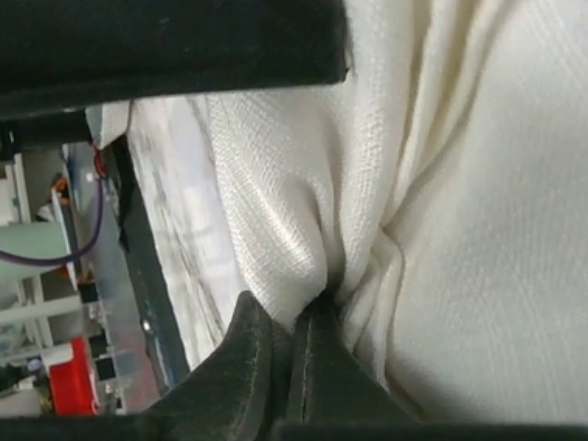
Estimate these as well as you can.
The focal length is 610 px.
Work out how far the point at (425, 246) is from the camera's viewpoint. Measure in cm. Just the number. 11.1
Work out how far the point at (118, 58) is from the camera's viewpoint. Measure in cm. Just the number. 8.7
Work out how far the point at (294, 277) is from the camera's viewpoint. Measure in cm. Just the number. 12.0
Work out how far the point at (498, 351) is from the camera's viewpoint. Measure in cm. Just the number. 9.7
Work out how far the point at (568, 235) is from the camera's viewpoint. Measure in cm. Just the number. 8.0
